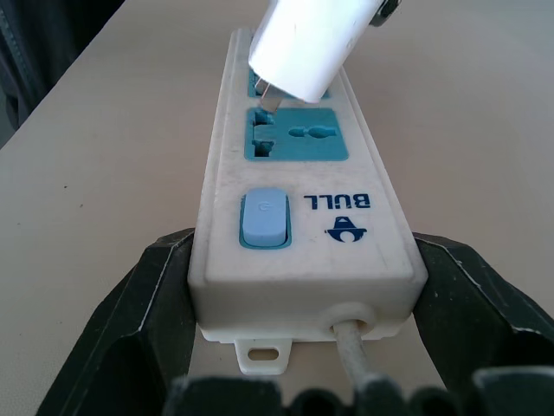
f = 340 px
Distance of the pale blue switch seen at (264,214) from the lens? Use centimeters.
~8.3 cm.
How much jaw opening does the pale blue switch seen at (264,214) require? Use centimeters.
~1.0 cm.
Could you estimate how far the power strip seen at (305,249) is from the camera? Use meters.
~0.080 m.
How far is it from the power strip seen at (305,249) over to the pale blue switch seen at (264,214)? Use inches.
~0.5 in.
